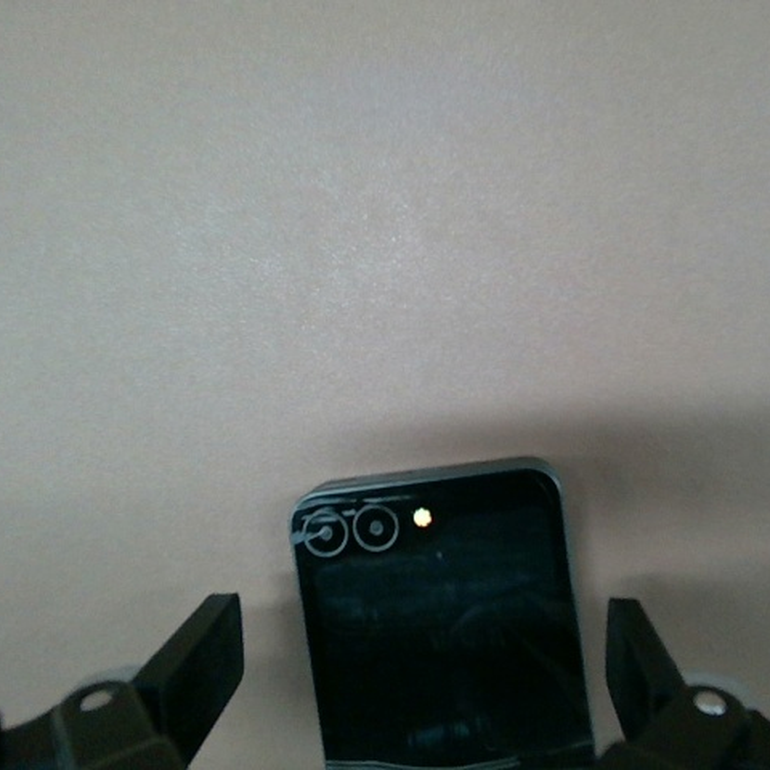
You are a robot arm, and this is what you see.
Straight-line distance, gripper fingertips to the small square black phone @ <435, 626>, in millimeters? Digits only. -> 6
